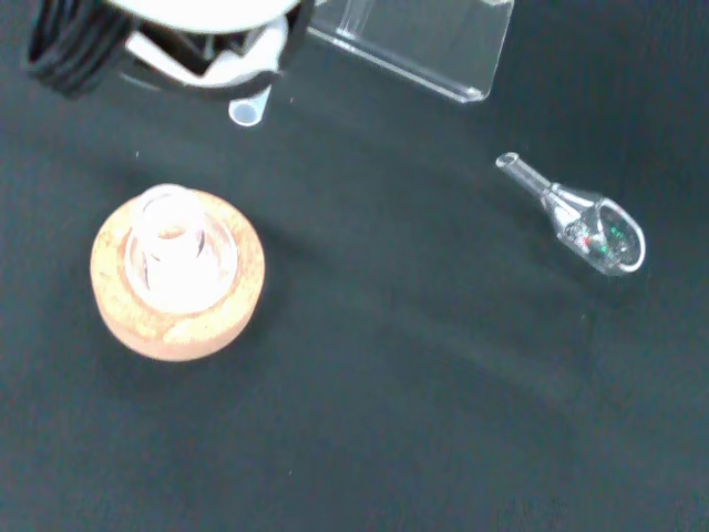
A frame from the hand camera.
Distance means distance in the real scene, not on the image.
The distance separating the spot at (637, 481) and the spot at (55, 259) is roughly thirteen inches.
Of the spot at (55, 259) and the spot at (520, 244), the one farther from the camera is the spot at (520, 244).
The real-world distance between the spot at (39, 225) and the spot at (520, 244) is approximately eleven inches.
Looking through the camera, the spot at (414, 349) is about fifteen inches away.
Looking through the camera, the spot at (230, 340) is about thirteen inches away.
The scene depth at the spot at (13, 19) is fifteen inches.
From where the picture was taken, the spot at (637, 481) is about fifteen inches away.
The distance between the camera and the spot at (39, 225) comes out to thirteen inches.
